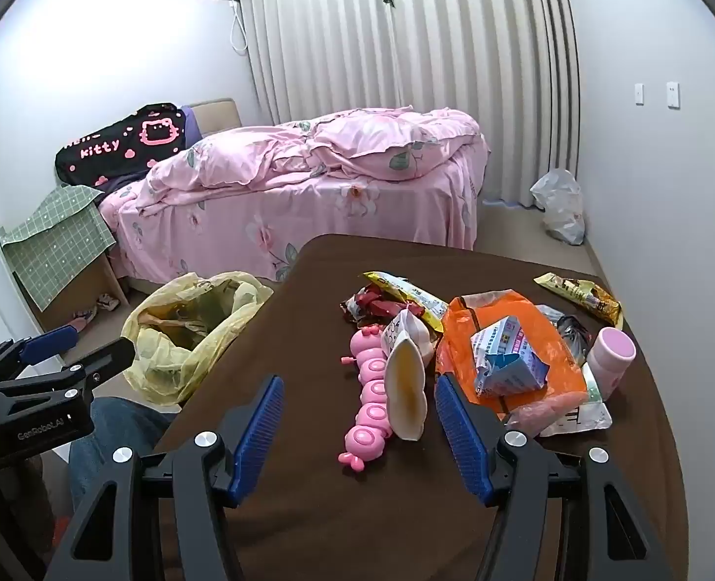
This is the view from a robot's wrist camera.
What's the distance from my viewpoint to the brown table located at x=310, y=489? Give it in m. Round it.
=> 0.19
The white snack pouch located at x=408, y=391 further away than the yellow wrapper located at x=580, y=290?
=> nope
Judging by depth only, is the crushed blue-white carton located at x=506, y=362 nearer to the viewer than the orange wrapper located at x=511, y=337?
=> yep
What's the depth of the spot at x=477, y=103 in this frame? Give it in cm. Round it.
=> 177
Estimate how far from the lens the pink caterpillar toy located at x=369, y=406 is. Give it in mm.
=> 232
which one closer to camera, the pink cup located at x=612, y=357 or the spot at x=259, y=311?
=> pink cup located at x=612, y=357
